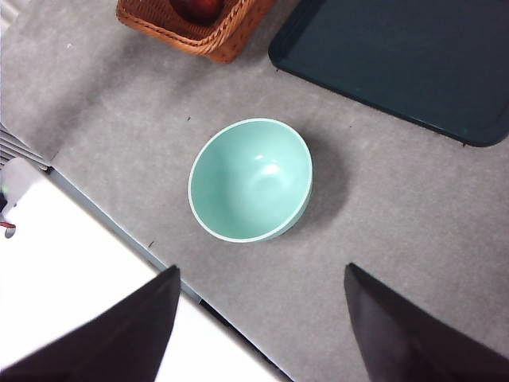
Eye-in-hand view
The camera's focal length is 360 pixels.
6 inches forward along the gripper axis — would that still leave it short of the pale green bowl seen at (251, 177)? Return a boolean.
true
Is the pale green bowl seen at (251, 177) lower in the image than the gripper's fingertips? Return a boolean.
false
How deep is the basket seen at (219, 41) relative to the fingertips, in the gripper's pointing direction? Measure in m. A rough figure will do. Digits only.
0.32
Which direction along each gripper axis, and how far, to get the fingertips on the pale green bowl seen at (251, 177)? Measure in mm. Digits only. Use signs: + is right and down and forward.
-10, 52, 254
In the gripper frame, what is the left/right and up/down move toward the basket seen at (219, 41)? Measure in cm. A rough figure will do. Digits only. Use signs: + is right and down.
-4, -8
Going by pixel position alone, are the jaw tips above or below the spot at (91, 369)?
above
